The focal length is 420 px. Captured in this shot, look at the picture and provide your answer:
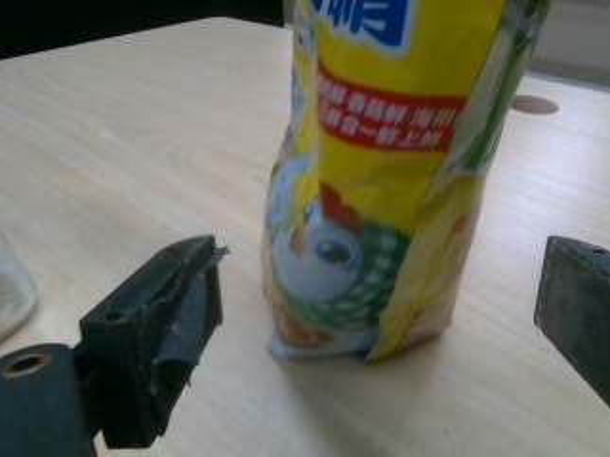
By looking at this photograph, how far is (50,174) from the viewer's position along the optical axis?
12.29 inches

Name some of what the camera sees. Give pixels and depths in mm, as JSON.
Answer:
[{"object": "pouch", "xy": [386, 179], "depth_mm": 100}]

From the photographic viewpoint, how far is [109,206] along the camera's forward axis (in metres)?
0.274

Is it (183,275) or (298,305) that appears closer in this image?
(183,275)

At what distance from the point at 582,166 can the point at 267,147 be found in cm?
22.9

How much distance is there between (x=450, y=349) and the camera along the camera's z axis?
172 millimetres

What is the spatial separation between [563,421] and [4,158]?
1.303ft

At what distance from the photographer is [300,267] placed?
4.91 inches

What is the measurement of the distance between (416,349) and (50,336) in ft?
0.532

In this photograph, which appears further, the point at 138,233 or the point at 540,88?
the point at 540,88

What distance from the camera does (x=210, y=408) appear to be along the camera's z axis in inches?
6.35

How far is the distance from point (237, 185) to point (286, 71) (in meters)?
0.227

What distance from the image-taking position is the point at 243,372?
17.2 cm

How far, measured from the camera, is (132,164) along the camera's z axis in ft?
1.035

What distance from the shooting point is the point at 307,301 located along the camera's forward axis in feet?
0.426

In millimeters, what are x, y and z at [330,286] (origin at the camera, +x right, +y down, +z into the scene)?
(8, 17, 122)

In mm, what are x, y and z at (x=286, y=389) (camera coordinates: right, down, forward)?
(-7, 64, 165)

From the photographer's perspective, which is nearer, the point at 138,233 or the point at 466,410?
the point at 466,410
